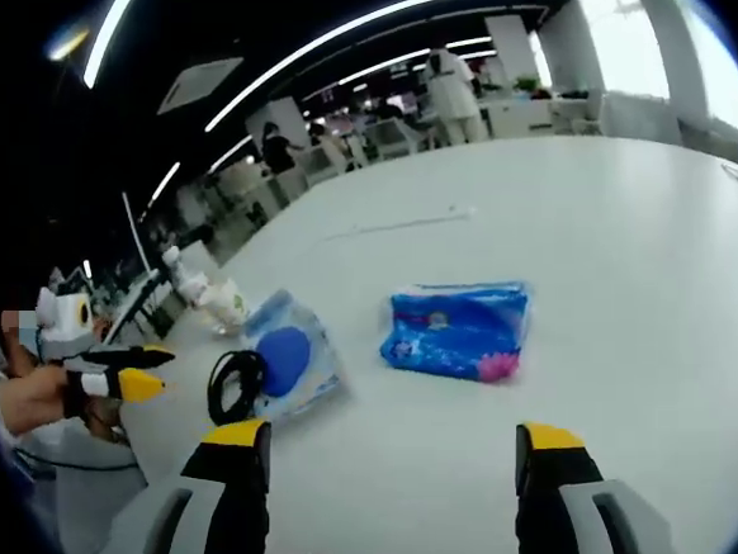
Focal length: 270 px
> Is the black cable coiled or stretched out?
Coiled up
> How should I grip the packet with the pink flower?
Close the jaws gently across its narrower side so the soft packet isn't crushed.
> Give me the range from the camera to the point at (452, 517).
around 11.4 centimeters
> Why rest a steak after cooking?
Resting helps the meat keep its juices when it is cut.
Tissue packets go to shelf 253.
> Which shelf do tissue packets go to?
Shelf 253
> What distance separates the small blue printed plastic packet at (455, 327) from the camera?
around 23.0 centimeters
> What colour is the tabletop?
The tabletop is white.
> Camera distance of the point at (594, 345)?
around 16.1 centimeters
